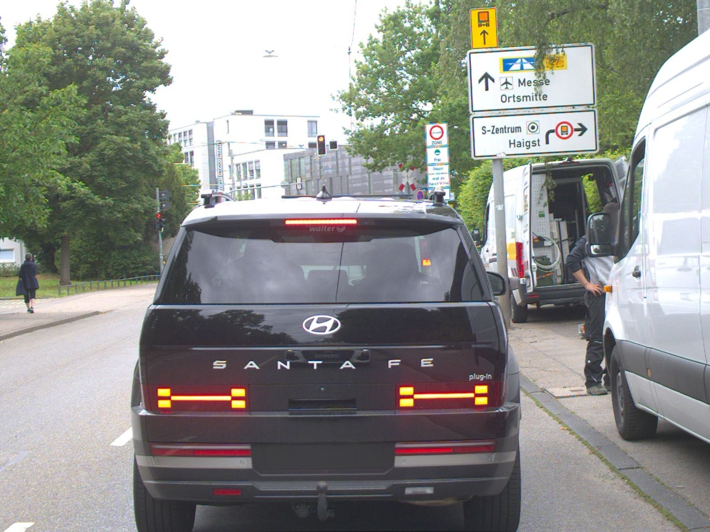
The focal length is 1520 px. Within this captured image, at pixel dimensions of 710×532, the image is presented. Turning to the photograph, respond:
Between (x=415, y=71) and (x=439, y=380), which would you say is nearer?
(x=439, y=380)

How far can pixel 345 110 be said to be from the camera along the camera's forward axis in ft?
210

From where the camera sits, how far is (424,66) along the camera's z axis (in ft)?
220

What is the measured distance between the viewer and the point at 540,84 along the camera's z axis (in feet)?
78.4

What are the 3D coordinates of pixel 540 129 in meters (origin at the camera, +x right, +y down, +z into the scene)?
(2.93, -2.15, 23.93)

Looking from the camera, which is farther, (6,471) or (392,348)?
(6,471)

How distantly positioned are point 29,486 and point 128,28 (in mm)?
52212

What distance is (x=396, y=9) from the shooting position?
64373 mm

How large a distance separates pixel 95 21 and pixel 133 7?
2.18 m

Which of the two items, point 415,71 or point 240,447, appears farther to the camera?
point 415,71

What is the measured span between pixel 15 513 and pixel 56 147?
2863 centimetres

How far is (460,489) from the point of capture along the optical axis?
6660 millimetres

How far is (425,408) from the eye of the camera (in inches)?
260

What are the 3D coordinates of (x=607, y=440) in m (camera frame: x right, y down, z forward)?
(1.85, 1.27, 11.13)

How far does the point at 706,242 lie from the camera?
804 centimetres

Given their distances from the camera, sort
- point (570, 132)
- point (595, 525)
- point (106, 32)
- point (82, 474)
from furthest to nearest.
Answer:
point (106, 32)
point (570, 132)
point (82, 474)
point (595, 525)

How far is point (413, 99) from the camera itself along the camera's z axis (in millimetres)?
64047

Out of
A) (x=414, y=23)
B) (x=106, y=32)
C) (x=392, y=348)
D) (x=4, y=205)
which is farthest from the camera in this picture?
(x=414, y=23)

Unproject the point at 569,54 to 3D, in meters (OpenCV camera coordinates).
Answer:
(3.36, -3.30, 23.82)

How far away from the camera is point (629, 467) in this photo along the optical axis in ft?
32.3

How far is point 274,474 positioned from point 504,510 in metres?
1.50

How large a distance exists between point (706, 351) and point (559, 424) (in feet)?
14.6

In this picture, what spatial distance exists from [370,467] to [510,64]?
17941mm
